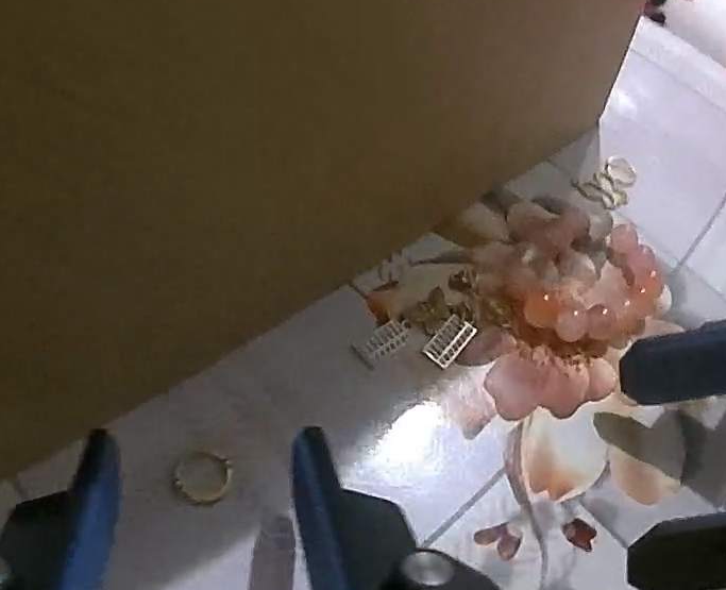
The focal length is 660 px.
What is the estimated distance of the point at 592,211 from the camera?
0.219 meters

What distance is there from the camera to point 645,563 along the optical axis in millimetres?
108

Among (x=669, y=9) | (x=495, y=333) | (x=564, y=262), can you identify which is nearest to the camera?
(x=495, y=333)

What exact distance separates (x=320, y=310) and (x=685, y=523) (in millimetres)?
106

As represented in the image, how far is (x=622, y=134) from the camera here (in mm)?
251

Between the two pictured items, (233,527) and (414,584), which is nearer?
(414,584)

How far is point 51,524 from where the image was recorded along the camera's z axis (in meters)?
0.081

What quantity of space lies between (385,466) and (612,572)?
6.3 centimetres

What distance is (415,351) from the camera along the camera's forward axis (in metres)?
0.169

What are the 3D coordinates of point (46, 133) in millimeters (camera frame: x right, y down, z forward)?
(-40, -21, 75)

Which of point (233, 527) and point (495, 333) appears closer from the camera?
point (233, 527)

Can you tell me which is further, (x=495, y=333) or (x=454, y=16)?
(x=495, y=333)

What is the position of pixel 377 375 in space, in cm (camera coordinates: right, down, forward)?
(0.4, 2.0, 16.3)

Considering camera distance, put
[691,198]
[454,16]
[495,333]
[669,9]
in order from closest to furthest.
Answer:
[454,16]
[495,333]
[691,198]
[669,9]

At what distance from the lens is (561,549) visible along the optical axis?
0.461 feet

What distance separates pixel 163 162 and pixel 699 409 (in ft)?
0.529

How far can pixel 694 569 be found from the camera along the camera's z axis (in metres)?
0.104

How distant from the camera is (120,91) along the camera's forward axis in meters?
0.079

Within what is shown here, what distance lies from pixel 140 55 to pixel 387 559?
7.5cm

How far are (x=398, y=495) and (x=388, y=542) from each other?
0.056m

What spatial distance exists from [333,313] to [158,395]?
0.051 metres

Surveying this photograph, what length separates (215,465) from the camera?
140 mm

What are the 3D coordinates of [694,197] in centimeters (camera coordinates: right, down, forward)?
(13.4, -3.7, 23.4)
